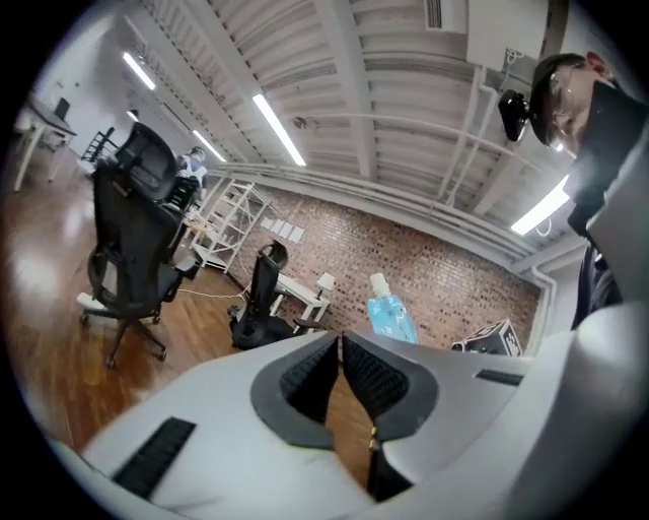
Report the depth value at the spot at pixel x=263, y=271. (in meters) Roughly 0.925 m from the viewpoint.
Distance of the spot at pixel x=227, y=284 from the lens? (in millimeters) Its depth is about 2426 mm.
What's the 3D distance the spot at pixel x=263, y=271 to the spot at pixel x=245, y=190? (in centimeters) Looks like 264.6 cm.
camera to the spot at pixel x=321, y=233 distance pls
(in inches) Roughly 102.0 in from the viewpoint.
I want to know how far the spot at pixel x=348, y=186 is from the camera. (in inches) It's roughly 91.7 in from the lens.
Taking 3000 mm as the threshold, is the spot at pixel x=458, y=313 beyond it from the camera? Nope.
